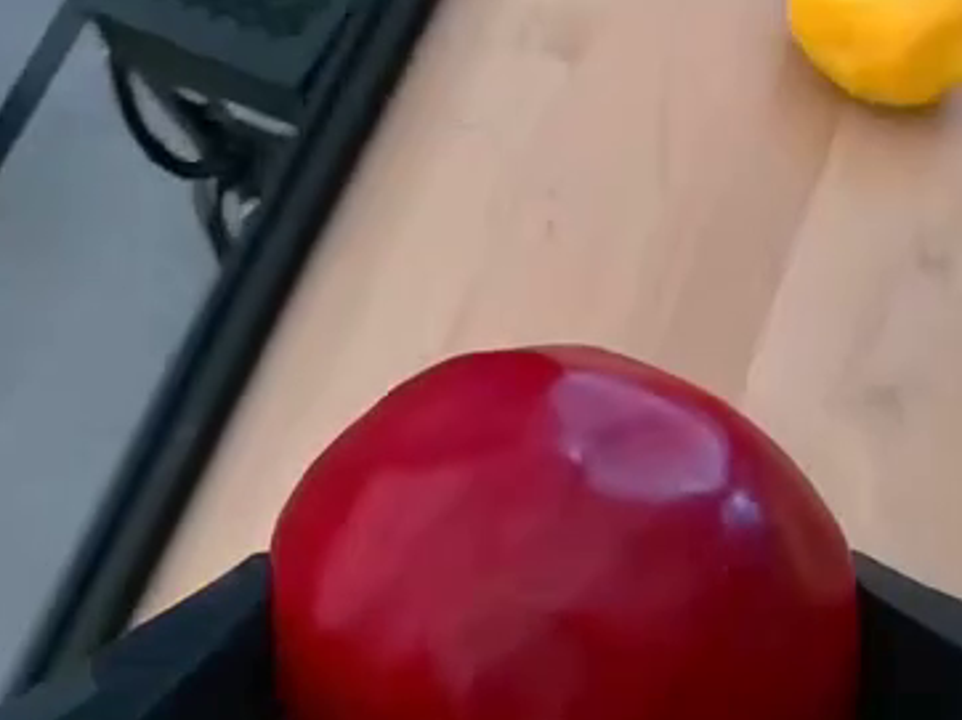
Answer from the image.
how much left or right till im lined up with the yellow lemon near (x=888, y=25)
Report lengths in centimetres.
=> Right by 11.2 cm
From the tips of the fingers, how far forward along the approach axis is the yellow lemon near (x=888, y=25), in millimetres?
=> 189 mm
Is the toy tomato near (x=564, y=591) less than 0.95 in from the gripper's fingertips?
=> No
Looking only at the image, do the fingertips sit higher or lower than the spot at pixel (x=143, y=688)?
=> Higher
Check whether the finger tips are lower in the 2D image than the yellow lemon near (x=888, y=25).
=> Yes
